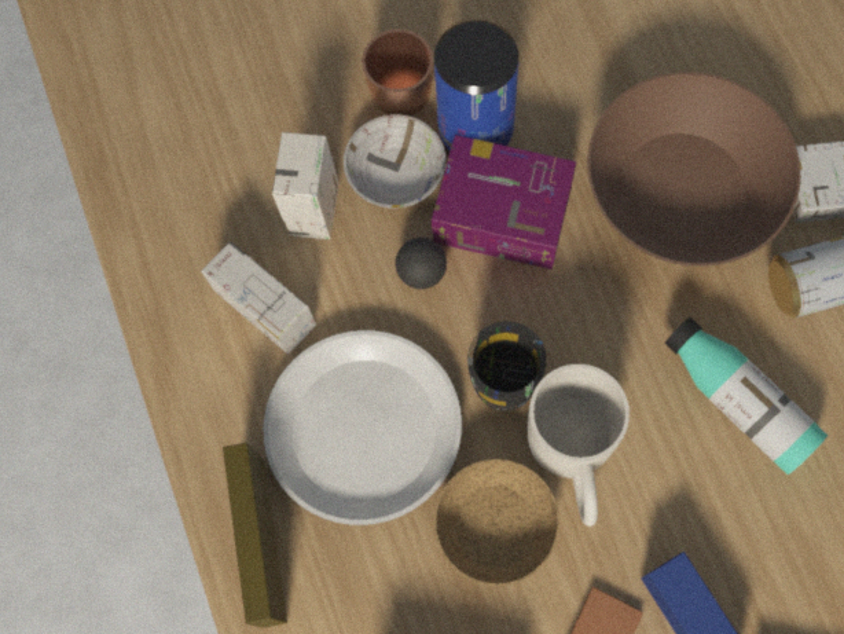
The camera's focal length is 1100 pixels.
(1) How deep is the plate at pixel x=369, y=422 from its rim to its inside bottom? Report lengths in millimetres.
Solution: 15 mm
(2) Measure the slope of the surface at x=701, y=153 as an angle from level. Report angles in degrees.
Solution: 0 degrees
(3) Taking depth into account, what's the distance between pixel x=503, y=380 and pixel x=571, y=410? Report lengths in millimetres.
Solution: 59 mm
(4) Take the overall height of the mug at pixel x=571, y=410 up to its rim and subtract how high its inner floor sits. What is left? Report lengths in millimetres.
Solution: 80 mm
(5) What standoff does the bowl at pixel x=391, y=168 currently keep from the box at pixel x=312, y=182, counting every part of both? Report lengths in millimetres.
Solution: 7 mm
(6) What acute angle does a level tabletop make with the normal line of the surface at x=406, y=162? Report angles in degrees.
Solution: 90 degrees
